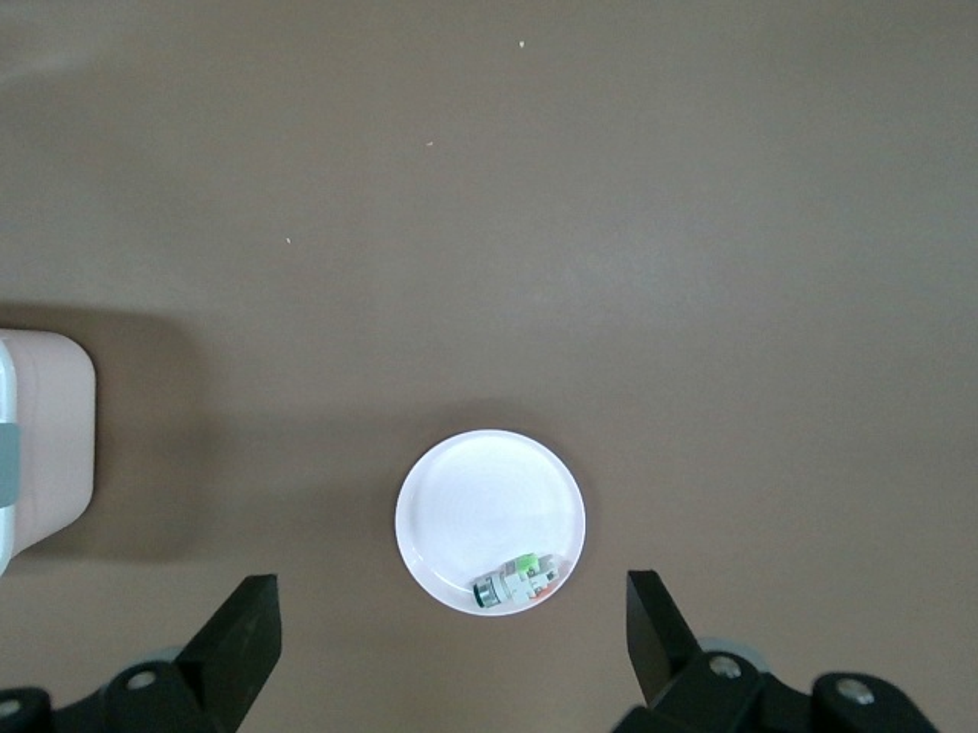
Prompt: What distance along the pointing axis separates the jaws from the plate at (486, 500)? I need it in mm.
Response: 410

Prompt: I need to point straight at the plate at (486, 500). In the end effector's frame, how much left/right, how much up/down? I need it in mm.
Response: right: 9, down: 118

